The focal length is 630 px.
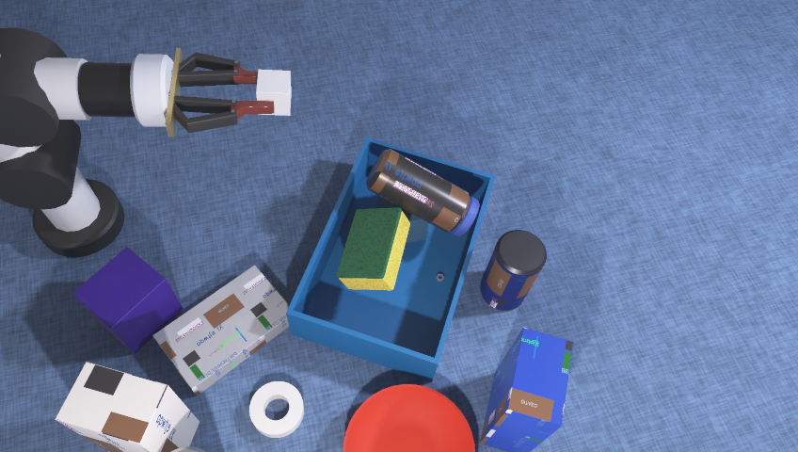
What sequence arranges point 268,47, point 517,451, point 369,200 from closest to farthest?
point 517,451, point 369,200, point 268,47

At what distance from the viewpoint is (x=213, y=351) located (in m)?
0.80

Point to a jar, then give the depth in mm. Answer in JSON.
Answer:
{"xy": [422, 193], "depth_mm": 826}

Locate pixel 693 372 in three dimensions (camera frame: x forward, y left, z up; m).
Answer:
(0.862, -0.403, -0.201)

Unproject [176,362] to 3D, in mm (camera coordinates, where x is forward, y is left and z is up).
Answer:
(792, 281, -172)

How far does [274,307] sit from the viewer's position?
0.84 metres

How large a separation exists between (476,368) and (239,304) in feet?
1.08

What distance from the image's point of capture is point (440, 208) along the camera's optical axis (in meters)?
0.83

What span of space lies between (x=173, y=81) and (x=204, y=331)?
318 millimetres

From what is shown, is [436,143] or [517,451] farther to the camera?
[436,143]

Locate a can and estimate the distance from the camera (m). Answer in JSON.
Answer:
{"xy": [512, 269], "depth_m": 0.789}

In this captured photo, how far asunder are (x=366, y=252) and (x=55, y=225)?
0.44 meters

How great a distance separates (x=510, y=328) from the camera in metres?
0.88

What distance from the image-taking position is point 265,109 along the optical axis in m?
0.72

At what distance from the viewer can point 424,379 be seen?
0.83 m

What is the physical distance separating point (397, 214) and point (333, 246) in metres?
0.14

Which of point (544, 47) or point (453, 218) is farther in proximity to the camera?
point (544, 47)

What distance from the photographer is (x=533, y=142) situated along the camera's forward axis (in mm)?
1050

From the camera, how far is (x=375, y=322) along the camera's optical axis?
866mm
